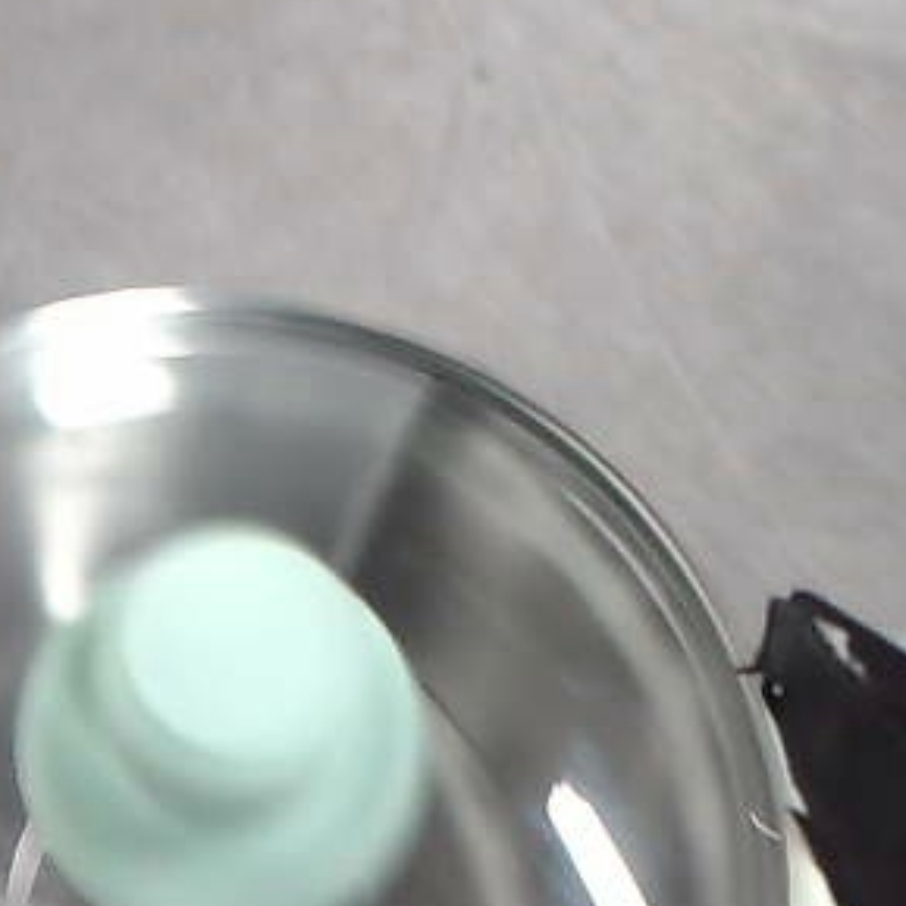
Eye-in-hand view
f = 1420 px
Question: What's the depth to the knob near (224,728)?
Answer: Roughly 15.3 cm.

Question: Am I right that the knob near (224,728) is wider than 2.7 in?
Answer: No.

